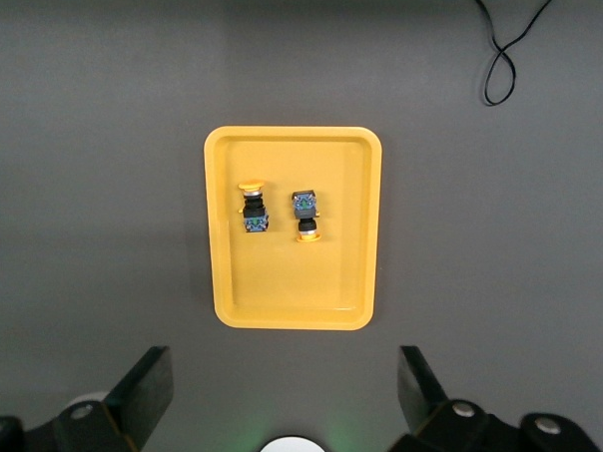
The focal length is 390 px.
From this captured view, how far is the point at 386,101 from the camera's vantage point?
57.7 centimetres

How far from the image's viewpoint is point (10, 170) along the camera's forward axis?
63.8 cm

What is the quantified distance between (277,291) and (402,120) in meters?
0.35

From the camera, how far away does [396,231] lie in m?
0.63

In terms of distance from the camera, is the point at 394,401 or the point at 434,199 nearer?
the point at 434,199

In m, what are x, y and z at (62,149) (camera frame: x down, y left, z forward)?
(-0.125, 0.389, 0.624)

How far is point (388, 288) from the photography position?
0.66 meters

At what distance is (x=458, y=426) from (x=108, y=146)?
65.4cm

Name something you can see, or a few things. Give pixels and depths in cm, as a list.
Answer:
- yellow tray [220,282]: 64.6 cm

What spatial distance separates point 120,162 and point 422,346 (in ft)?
1.97

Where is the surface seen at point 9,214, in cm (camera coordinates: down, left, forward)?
(-2.1, 50.1, 65.8)

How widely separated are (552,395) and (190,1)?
895 mm

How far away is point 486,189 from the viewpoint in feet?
1.98

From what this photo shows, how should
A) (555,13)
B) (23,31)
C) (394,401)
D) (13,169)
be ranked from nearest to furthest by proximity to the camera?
(555,13) < (23,31) < (13,169) < (394,401)

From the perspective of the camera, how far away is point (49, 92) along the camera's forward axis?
0.60 metres

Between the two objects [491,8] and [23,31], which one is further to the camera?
[23,31]

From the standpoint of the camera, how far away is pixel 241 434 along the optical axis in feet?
2.47

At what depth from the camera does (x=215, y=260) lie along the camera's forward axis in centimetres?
63.5
